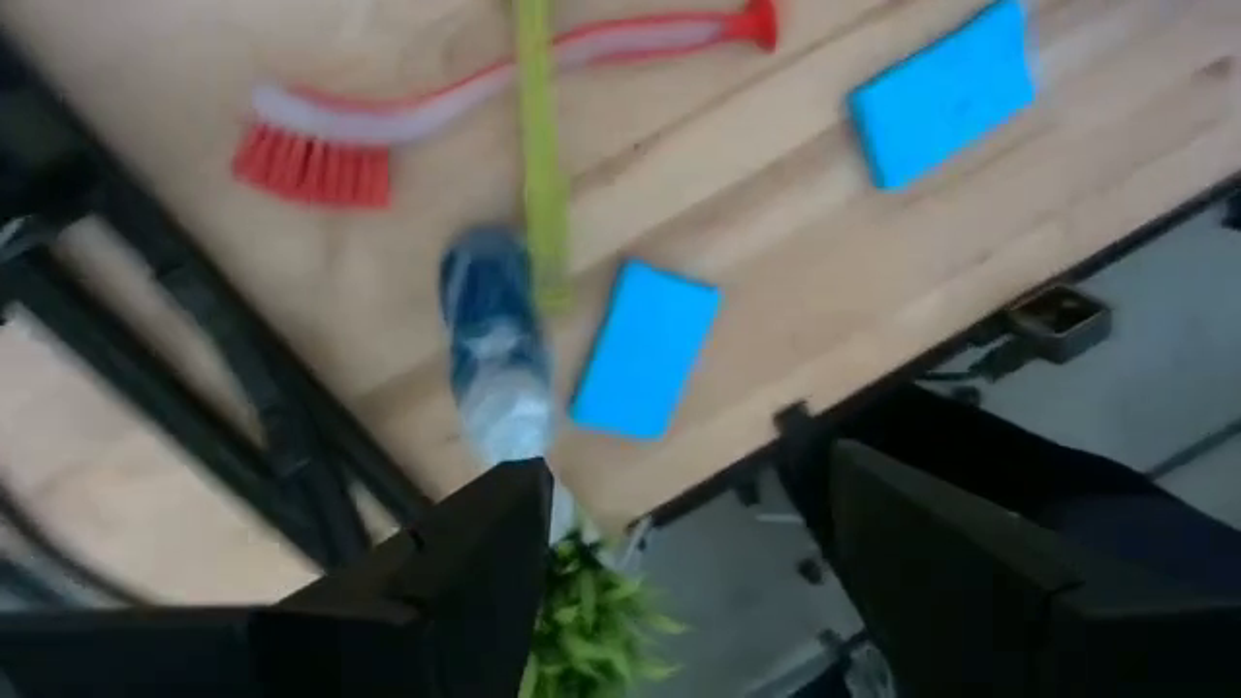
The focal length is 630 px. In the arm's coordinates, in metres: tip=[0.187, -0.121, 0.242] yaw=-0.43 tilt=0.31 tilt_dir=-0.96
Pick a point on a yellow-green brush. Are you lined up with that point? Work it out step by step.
Yellow-green brush: pixel (538, 165)
Where the gripper would land: (518, 167)
Offset right in the image ≈ 0.008 m
Offset up in the image ≈ 0.004 m
Image right, in the arm's axes = (cos(yaw), sin(yaw)) = (cos(-0.43), sin(-0.43)) = (0.909, -0.417)
Image up, in the arm's axes = (-sin(yaw), cos(yaw)) = (0.417, 0.909)
Move = offset right × image right + offset up × image up = 0.008 × (0.909, -0.417) + 0.004 × (0.417, 0.909) = (0.009, 0.000) m
New position = tip + move = (0.187, -0.121) + (0.009, 0.000) = (0.196, -0.121) m
Distance to move = √(0.009² + 0.000²) = 0.009 m
Lined up (within 0.02 m)? 0.009 < 0.02, so yes
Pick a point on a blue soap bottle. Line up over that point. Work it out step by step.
Blue soap bottle: pixel (493, 348)
Where the gripper would land: (518, 167)
Offset right in the image ≈ -0.027 m
Offset up in the image ≈ -0.037 m
Image right, in the arm's axes = (cos(yaw), sin(yaw)) = (cos(-0.43), sin(-0.43)) = (0.909, -0.417)
Image up, in the arm's axes = (-sin(yaw), cos(yaw)) = (0.417, 0.909)
Move = offset right × image right + offset up × image up = -0.027 × (0.909, -0.417) + (-0.037) × (0.417, 0.909) = (-0.040, -0.022) m
New position = tip + move = (0.187, -0.121) + (-0.040, -0.022) = (0.147, -0.143) m
Distance to move = √((-0.040)² + (-0.022)²) = 0.046 m
Already lined up (within 0.02 m)? 0.046 ≥ 0.02, so no
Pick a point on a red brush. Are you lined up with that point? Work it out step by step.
Red brush: pixel (388, 132)
Where the gripper would land: (518, 167)
Offset right in the image ≈ -0.058 m
Offset up in the image ≈ 0.024 m
Image right, in the arm's axes = (cos(yaw), sin(yaw)) = (cos(-0.43), sin(-0.43)) = (0.909, -0.417)
Image up, in the arm's axes = (-sin(yaw), cos(yaw)) = (0.417, 0.909)
Move = offset right × image right + offset up × image up = -0.058 × (0.909, -0.417) + 0.024 × (0.417, 0.909) = (-0.043, 0.046) m
New position = tip + move = (0.187, -0.121) + (-0.043, 0.046) = (0.144, -0.075) m
Distance to move = √((-0.043)² + 0.046²) = 0.063 m
Lined up (within 0.02 m)? 0.063 ≥ 0.02, so no
